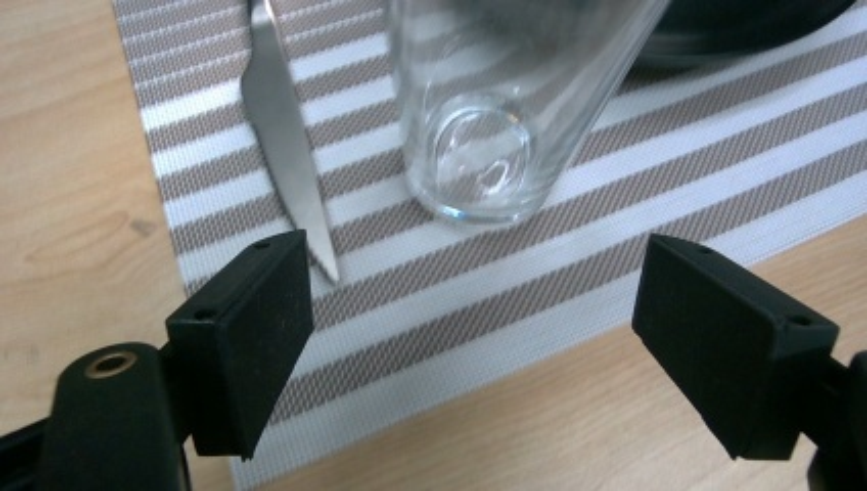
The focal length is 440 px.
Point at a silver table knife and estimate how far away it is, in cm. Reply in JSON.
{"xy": [272, 105], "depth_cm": 17.6}
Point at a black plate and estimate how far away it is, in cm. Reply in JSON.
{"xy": [708, 29], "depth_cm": 17.0}
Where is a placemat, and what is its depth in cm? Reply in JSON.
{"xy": [720, 162], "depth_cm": 17.3}
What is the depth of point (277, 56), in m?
0.18
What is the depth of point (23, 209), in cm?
16.4
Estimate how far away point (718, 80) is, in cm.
18.5
